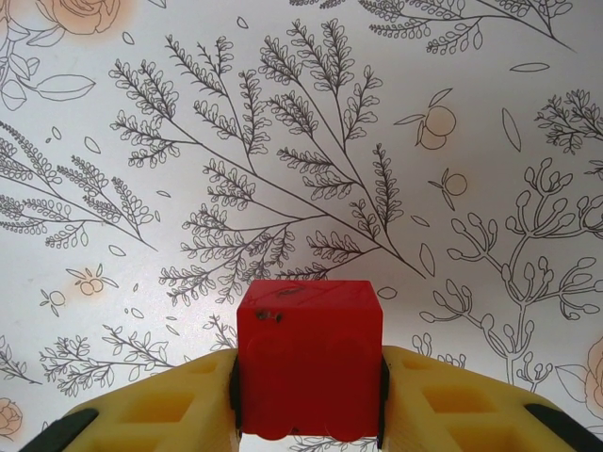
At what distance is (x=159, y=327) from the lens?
13.2 centimetres

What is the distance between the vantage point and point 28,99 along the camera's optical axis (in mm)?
123

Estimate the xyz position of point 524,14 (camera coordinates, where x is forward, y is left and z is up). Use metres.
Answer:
(0.107, -0.065, 0.062)

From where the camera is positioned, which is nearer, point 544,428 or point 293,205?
point 544,428

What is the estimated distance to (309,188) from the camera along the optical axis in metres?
0.120

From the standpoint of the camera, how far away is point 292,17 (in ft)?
0.369

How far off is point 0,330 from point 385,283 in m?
0.144

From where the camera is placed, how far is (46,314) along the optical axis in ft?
0.443

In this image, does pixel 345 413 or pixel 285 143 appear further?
pixel 285 143

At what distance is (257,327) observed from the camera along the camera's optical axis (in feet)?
0.262

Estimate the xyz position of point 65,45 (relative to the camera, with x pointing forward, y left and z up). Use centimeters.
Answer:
(11.9, 7.8, 5.9)

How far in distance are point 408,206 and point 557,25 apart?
2.66 inches

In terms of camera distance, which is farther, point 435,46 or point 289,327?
point 435,46

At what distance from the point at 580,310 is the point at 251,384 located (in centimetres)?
10.9

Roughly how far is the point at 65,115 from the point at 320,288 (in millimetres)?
105

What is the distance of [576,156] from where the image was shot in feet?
0.367

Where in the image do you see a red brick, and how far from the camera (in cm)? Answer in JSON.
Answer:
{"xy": [309, 359], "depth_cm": 8.0}

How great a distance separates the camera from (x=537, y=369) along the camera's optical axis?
12.3 centimetres
